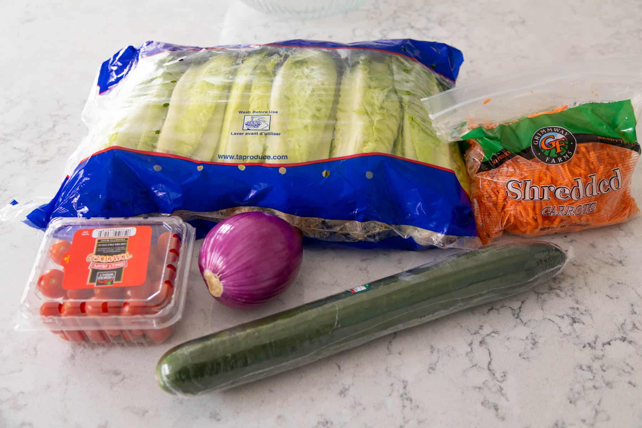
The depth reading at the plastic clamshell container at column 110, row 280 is 0.57 meters.
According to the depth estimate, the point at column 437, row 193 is 0.62 meters from the camera.
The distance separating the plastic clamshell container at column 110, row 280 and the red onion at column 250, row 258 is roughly 0.10 meters.
